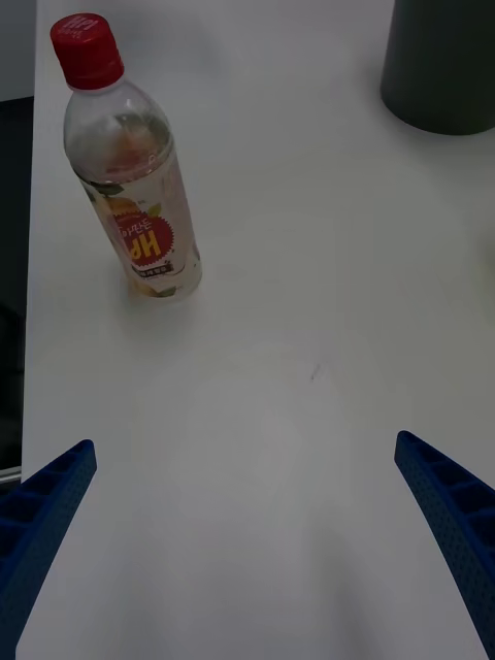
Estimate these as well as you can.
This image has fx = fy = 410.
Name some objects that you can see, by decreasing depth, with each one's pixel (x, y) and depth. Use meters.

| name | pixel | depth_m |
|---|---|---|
| dark green cylindrical container | [438, 75] | 0.404 |
| plastic bottle with red cap | [120, 144] | 0.227 |

